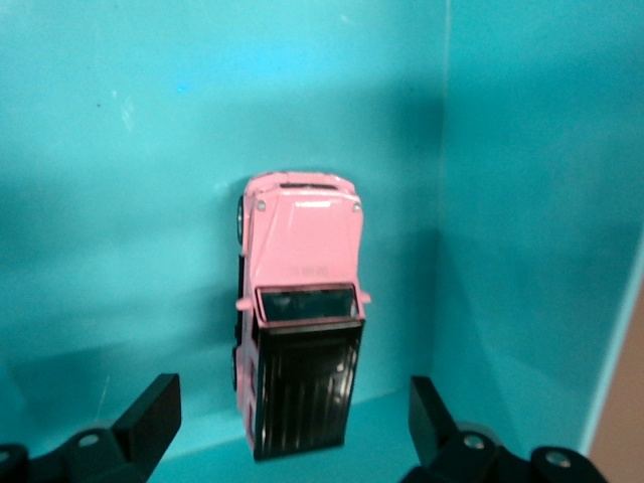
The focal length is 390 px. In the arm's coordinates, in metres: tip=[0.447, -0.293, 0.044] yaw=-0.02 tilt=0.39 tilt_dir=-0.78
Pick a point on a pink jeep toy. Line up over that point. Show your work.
Pink jeep toy: at (300, 321)
Going straight down, the gripper lands at: (298, 384)
Gap right in the image ≈ 0.001 m
Gap up in the image ≈ 0.033 m
Image right, in the arm's axes = (cos(yaw), sin(yaw)) = (cos(-0.02), sin(-0.02)) = (1.000, -0.020)
Image up, in the arm's axes = (-sin(yaw), cos(yaw)) = (0.020, 1.000)
Move = gap right × image right + gap up × image up = 0.001 × (1.000, -0.020) + 0.033 × (0.020, 1.000) = (0.002, 0.033) m
New position = tip + move = (0.447, -0.293) + (0.002, 0.033) = (0.449, -0.260) m
Length of the move = √(0.002² + 0.033²) = 0.033 m
Lined up before moving (within 0.02 m)? 0.033 ≥ 0.02, so no
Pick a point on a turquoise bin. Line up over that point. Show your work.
Turquoise bin: at (481, 123)
Going straight down, the gripper lands at: (298, 384)
Gap right in the image ≈ 0.088 m
Gap up in the image ≈ 0.102 m
Image right, in the arm's axes = (cos(yaw), sin(yaw)) = (cos(-0.02), sin(-0.02)) = (1.000, -0.020)
Image up, in the arm's axes = (-sin(yaw), cos(yaw)) = (0.020, 1.000)
Move = gap right × image right + gap up × image up = 0.088 × (1.000, -0.020) + 0.102 × (0.020, 1.000) = (0.090, 0.100) m
New position = tip + move = (0.447, -0.293) + (0.090, 0.100) = (0.537, -0.193) m
Length of the move = √(0.090² + 0.100²) = 0.135 m
Lined up before moving (within 0.02 m)? 0.135 ≥ 0.02, so no
